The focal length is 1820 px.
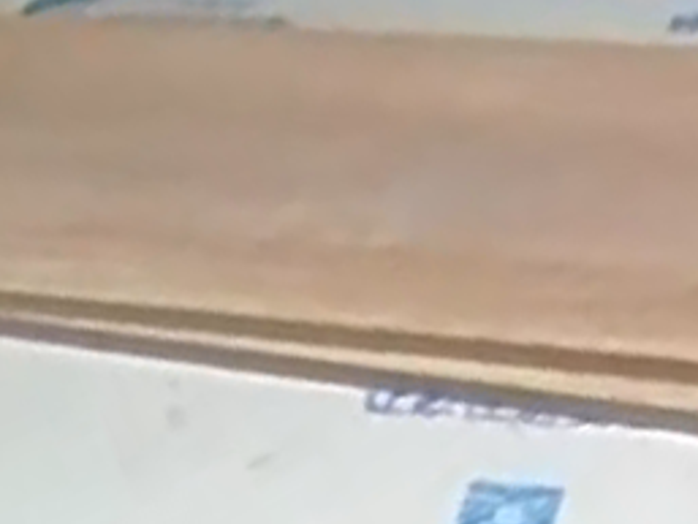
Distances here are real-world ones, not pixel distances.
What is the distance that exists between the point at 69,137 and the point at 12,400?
0.151 meters

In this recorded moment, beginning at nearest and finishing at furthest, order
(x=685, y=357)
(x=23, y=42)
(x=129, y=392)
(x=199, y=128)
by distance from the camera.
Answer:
1. (x=685, y=357)
2. (x=129, y=392)
3. (x=199, y=128)
4. (x=23, y=42)

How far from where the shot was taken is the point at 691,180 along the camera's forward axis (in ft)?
2.518

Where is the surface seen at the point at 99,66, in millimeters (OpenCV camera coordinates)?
(-128, -100, 940)

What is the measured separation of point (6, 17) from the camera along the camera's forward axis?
101.0 cm

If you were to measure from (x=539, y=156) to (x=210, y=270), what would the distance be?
0.154m

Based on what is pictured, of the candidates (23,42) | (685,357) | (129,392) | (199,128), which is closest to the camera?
(685,357)

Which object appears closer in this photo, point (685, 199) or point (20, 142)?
point (685, 199)

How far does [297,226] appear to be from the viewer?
765mm

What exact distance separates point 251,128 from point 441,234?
0.134 metres

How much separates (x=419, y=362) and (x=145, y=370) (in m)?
0.118

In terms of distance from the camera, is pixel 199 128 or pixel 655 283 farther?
pixel 199 128

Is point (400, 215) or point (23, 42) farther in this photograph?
point (23, 42)

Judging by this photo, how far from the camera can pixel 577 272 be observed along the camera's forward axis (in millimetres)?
715

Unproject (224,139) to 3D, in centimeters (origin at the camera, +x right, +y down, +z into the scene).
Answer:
(-5.7, -5.6, 83.2)

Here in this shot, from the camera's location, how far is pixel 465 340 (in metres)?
0.702

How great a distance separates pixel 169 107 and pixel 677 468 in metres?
0.333

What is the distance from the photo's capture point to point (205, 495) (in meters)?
0.687

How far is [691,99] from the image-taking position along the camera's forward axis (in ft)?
2.723

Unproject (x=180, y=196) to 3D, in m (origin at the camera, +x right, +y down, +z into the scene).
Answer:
(-0.073, -0.028, 0.797)

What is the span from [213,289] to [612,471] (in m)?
0.190

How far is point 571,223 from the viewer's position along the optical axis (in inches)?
29.39

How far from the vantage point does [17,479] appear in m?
0.715
